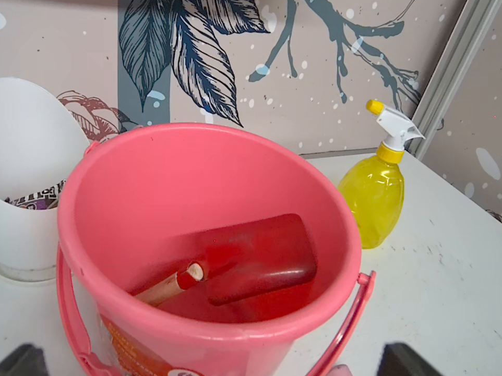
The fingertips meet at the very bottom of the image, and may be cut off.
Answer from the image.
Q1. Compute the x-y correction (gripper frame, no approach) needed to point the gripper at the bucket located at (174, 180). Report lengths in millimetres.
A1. Left 39 mm and down 84 mm.

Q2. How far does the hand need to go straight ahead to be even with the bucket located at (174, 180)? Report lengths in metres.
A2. 0.234 m.

